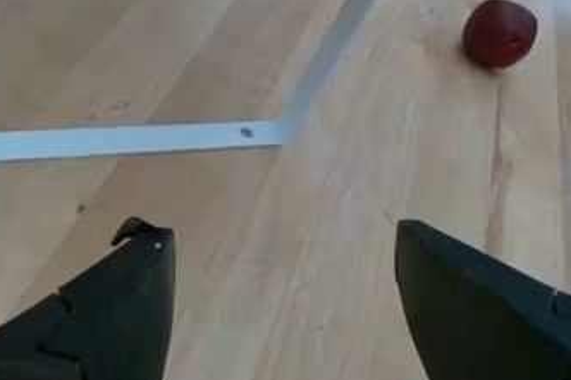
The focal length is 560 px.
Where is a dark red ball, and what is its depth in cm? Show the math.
Pixel: (499, 26)
Edge pixels: (467, 23), (532, 45)
Size in pixels = √((532 - 467)² + (45 - 23)²) = 69 px
Real size ≈ 4.4 cm
Distance = focal length · real size / size in pixels = 560 · 4.4 / 69 = 35.7 cm
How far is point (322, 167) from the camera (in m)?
0.29
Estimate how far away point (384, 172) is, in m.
0.30
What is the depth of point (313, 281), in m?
0.25
